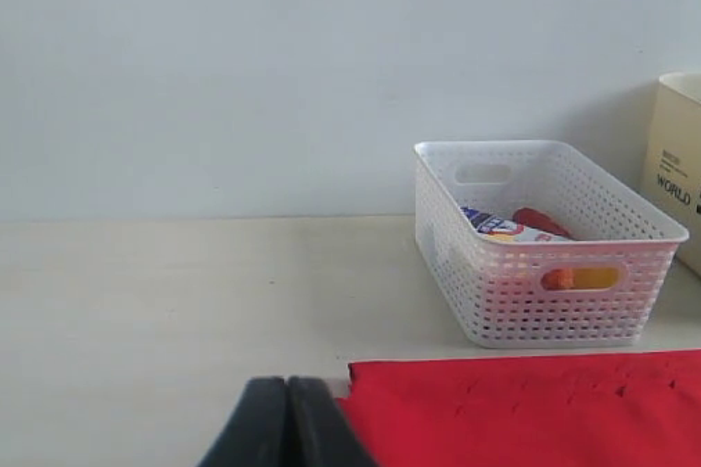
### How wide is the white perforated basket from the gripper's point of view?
Around 204 mm

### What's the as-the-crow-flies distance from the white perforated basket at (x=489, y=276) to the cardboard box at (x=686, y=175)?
Around 251 mm

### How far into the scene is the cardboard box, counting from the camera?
Around 581 mm

